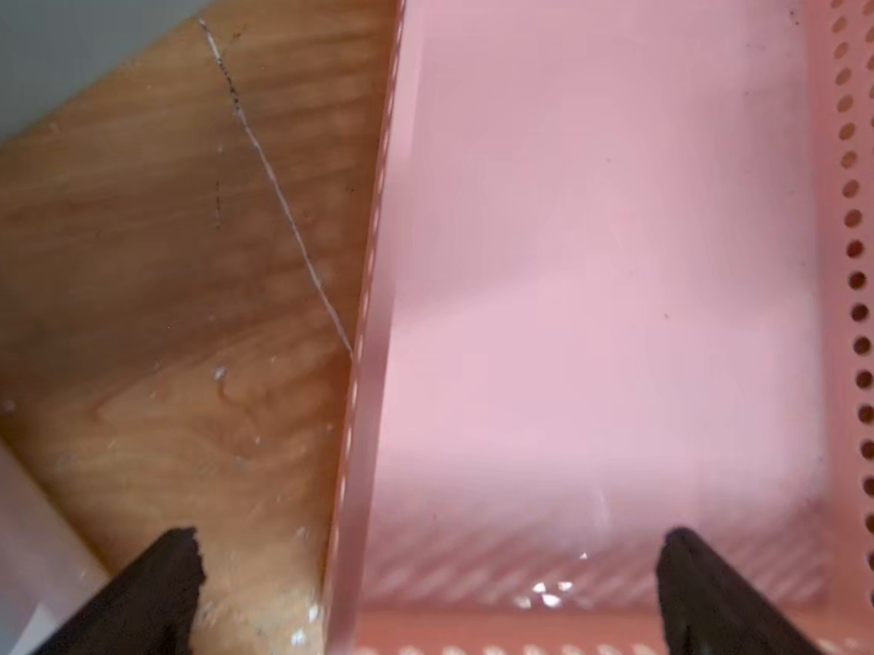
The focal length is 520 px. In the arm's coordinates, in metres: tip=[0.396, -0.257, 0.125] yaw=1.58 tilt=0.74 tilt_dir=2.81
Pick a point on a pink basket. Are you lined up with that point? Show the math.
Pink basket: pixel (699, 314)
Going straight down, the gripper lands at: (339, 468)
Gap right in the image ≈ 0.166 m
Gap up in the image ≈ 0.058 m
Image right, in the arm's axes = (cos(yaw), sin(yaw)) = (cos(1.58), sin(1.58)) = (-0.009, 1.000)
Image up, in the arm's axes = (-sin(yaw), cos(yaw)) = (-1.000, -0.009)
Move = gap right × image right + gap up × image up = 0.166 × (-0.009, 1.000) + 0.058 × (-1.000, -0.009) = (-0.059, 0.165) m
Goal = tip + move = (0.396, -0.257) + (-0.059, 0.165) = (0.337, -0.092) m
Length of the move = √((-0.059)² + 0.165²) = 0.175 m
Lined up (within 0.02 m)? 0.175 ≥ 0.02, so no
